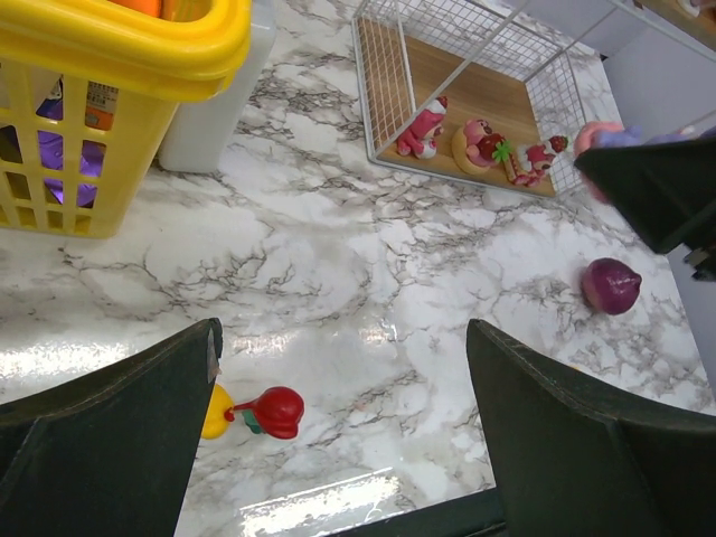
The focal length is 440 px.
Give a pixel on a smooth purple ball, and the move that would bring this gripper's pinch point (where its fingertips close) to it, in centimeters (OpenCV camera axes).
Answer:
[612, 285], offset (32.4, -0.4, 40.0)

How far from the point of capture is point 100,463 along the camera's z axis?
0.082 meters

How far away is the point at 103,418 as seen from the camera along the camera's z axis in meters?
0.083

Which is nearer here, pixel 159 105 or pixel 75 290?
pixel 159 105

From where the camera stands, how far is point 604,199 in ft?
0.920

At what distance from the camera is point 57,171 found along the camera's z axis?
0.207 meters

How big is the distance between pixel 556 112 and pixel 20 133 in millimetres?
727

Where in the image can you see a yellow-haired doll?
(215, 413)

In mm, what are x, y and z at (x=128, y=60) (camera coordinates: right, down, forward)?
(-64, -58, 118)

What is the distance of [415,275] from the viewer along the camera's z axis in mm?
452

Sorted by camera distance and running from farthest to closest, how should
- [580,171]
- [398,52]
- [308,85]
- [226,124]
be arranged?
[398,52] > [308,85] > [226,124] > [580,171]

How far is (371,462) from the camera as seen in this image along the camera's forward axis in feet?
1.207

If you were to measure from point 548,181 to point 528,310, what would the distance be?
0.199m

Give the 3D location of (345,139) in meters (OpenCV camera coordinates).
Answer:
(-0.017, -0.142, 0.461)

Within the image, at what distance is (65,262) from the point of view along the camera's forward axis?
0.985 feet

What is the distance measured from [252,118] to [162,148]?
0.358 ft

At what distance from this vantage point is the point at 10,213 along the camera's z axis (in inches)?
9.98

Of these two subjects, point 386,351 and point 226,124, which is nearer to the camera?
point 226,124

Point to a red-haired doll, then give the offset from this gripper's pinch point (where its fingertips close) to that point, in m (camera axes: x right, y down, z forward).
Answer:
(274, 411), offset (-0.052, 0.073, 0.144)
